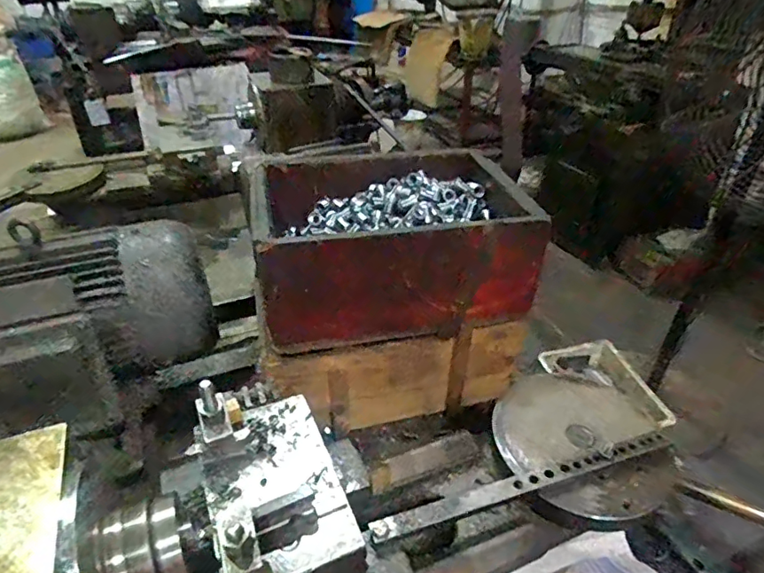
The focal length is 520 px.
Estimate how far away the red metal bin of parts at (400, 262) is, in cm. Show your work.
Endpoints: (253, 256), (551, 227)
True size ≈ 41.3 cm
Size in pixels = √((551 - 253)² + (256 - 227)²) = 299 px
Distance from the camera = focal length · true size / size in pixels = 520 · 41.3 / 299 = 71.8 cm
